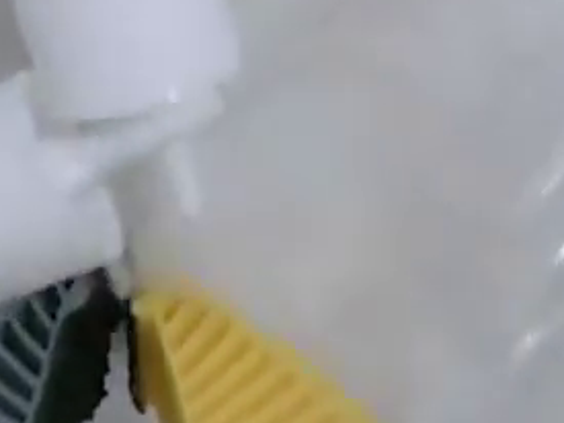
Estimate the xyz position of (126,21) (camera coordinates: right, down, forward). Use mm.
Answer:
(-17, -20, 96)

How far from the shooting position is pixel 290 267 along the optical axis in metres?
0.133

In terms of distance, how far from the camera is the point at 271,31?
0.123 meters

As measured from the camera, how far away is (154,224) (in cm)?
11.8

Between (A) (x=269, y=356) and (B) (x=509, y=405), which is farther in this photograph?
(B) (x=509, y=405)

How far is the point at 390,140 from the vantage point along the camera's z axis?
13.2cm

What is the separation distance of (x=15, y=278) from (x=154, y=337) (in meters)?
0.019

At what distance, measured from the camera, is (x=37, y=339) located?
0.110 meters

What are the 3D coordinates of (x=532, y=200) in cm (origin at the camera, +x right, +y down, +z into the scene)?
(3.6, -0.2, 13.9)

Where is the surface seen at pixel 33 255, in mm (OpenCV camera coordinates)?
(-29, 5, 106)

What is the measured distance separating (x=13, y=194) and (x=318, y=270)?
0.049 m

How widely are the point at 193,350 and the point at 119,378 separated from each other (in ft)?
0.062

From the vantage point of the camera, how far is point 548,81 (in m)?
0.135

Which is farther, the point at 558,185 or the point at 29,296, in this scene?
the point at 558,185

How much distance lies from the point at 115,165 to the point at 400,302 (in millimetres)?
53

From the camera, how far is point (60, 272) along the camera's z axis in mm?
110

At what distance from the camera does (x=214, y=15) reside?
10.2 cm

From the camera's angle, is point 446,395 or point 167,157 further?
point 446,395

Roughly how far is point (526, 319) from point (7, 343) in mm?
76

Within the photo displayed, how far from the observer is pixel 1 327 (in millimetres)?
108
